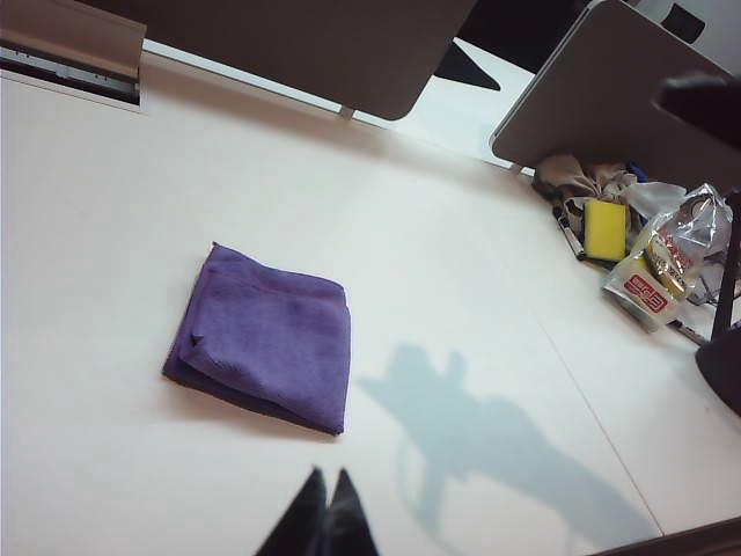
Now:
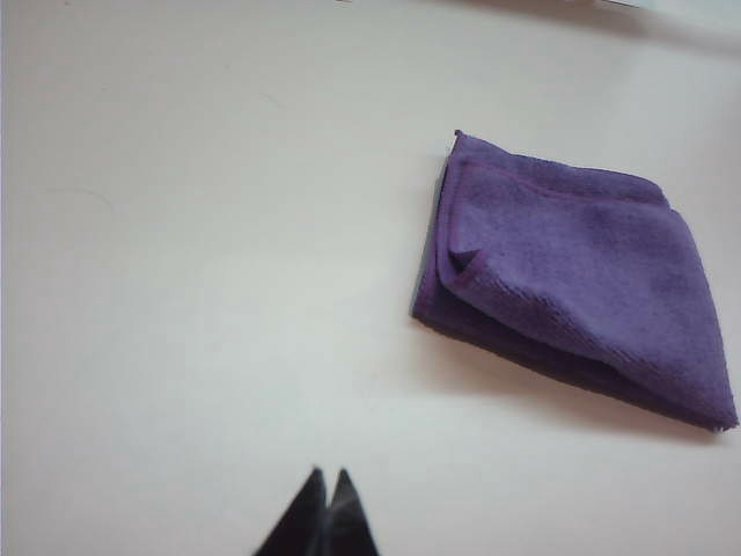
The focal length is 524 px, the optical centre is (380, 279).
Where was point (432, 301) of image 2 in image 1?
[175, 365]
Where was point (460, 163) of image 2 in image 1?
[209, 271]
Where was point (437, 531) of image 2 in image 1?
[156, 495]
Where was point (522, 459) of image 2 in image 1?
[215, 455]
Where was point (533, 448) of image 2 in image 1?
[223, 449]
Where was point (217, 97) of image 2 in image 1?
[31, 206]
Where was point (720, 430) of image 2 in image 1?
[336, 434]
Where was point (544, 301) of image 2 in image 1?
[235, 369]
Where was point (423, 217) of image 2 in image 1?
[181, 304]
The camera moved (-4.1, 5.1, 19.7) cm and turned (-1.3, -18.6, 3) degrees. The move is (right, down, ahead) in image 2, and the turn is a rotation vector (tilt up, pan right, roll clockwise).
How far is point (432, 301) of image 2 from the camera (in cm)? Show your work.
Same point in image 1: (175, 365)
Lens distortion: small
Without the rotation = (175, 365) rotated by (1.3, 18.6, -3) degrees = (359, 353)
Disparity in x = 359 - 432 = -73 px
Pixels from centre = 359 - 380 = -21 px
Depth = (focal length * move right - pixels from centre * move ahead) / disparity = (524 * (-4.1) - (-21) * 19.7) / (-73) = (-2148.4 - (-413.7)) / (-73) = -1734.7 / (-73) = 23.8 cm
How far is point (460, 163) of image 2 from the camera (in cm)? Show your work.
Same point in image 1: (209, 271)
Lens distortion: small
Without the rotation = (209, 271) rotated by (1.3, 18.6, -3) degrees = (384, 264)
Disparity in y = 264 - 163 = 101 px
Pixels from centre = 264 - 279 = -15 px
Depth = (focal length * move down - pixels from centre * move ahead) / disparity = (524 * 5.1 - (-15) * 19.7) / 101 = (2672.4 - (-295.5)) / 101 = 2967.9 / 101 = 29.4 cm
